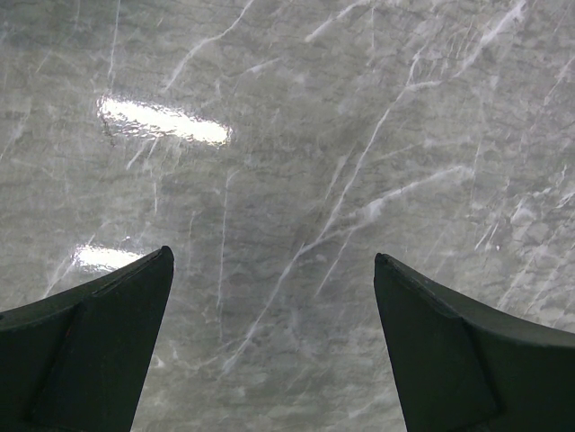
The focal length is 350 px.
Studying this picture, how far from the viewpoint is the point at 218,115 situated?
23.9 centimetres

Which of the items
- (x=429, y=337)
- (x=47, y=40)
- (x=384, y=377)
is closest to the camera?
(x=429, y=337)

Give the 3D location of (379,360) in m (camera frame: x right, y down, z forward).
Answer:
(0.077, 0.117, 0.288)

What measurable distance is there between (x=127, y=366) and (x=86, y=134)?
0.563 ft

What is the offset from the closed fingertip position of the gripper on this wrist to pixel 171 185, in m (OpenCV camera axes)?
(-0.072, -0.040, 0.089)

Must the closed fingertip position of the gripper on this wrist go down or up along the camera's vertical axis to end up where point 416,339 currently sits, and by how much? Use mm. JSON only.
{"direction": "down", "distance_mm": 18}

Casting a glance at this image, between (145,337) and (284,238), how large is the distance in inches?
5.80

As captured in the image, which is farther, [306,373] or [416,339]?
[306,373]

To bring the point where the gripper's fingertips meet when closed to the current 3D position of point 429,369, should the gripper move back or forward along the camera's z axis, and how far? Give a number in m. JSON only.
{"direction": "back", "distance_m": 0.057}

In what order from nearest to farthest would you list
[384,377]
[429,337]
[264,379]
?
1. [429,337]
2. [264,379]
3. [384,377]

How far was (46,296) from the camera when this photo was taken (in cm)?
23.1

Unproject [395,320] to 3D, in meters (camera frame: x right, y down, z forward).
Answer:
(0.038, 0.035, 0.121)

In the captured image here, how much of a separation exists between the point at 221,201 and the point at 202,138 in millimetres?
45

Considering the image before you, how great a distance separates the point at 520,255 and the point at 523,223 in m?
0.03

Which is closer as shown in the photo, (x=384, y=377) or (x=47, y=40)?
(x=47, y=40)

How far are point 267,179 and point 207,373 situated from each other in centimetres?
14.9

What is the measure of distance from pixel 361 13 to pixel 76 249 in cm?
25.6

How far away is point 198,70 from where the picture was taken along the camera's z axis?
0.23 meters

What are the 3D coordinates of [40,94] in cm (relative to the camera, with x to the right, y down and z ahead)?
(-15.2, -7.7, 21.6)

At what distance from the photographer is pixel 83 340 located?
8.6 centimetres

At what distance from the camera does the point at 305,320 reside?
10.62 inches

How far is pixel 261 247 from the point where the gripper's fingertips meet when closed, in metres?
0.11

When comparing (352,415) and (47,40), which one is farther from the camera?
(352,415)

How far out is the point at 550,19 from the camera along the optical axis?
281 millimetres

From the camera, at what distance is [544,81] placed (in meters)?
0.29

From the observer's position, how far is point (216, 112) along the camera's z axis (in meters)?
0.24

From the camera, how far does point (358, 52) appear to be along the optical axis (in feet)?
0.83
